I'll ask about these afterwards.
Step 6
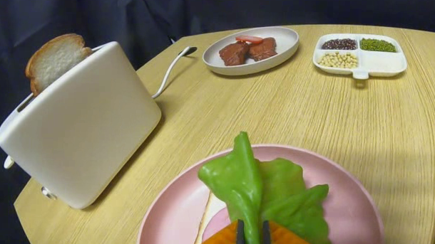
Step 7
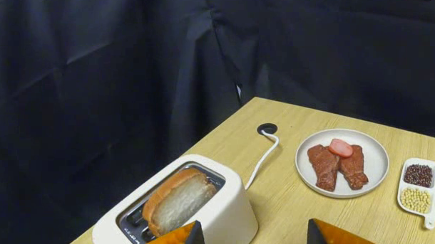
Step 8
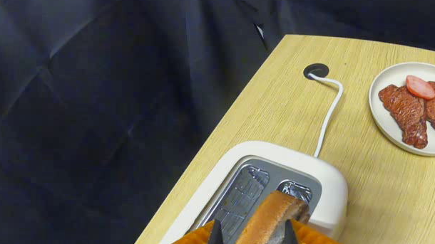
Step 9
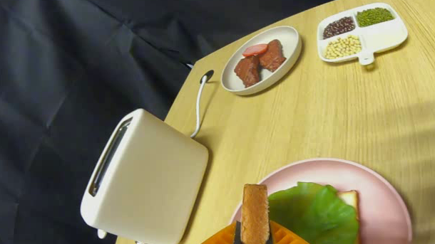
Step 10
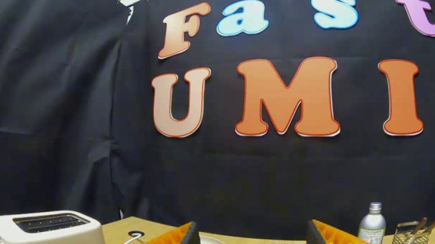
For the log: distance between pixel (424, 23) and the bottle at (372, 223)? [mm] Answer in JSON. {"estimate_mm": 1009}
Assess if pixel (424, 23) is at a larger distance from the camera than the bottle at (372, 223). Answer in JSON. {"estimate": true}
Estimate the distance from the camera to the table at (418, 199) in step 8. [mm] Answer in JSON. {"estimate_mm": 215}
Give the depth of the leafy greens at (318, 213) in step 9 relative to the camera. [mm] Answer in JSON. {"estimate_mm": 191}
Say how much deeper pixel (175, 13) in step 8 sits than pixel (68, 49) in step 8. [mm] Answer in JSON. {"estimate_mm": 160}
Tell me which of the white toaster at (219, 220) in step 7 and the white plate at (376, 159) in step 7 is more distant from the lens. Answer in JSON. {"estimate": "white plate"}
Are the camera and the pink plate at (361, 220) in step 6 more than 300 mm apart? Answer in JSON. {"estimate": false}
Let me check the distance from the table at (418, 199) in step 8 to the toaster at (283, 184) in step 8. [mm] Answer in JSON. {"estimate_mm": 229}
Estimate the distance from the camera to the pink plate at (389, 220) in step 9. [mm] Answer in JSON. {"estimate_mm": 149}
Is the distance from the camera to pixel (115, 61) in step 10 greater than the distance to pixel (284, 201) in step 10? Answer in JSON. {"estimate": true}
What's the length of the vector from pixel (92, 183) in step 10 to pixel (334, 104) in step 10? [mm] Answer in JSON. {"estimate_mm": 1126}
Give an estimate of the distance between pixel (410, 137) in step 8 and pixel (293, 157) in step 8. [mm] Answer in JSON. {"estimate_mm": 227}
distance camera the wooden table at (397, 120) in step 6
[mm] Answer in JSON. {"estimate_mm": 218}
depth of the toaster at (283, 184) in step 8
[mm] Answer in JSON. {"estimate_mm": 180}
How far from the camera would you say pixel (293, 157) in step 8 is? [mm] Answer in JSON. {"estimate_mm": 187}
